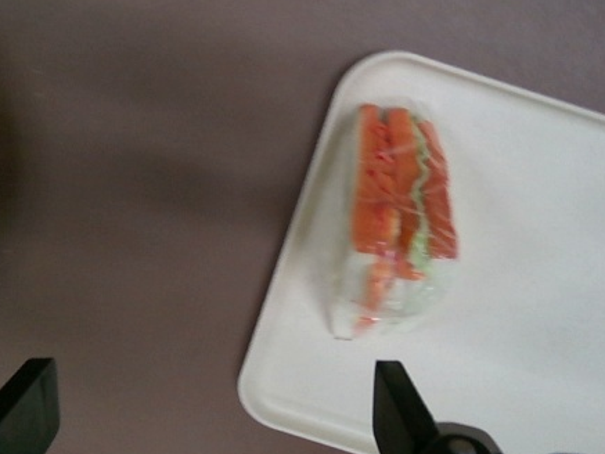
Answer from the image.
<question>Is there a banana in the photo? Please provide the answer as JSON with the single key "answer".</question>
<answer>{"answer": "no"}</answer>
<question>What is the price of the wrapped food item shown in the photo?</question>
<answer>The photo cannot show that.</answer>
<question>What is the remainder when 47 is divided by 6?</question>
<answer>The remainder is 5.</answer>
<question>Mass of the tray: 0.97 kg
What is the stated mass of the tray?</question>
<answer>0.97 kg</answer>
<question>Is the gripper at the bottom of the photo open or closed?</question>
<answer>It is open.</answer>
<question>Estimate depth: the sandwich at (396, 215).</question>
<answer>Seen from the camera, the sandwich at (396, 215) lies at a depth of 284 millimeters.</answer>
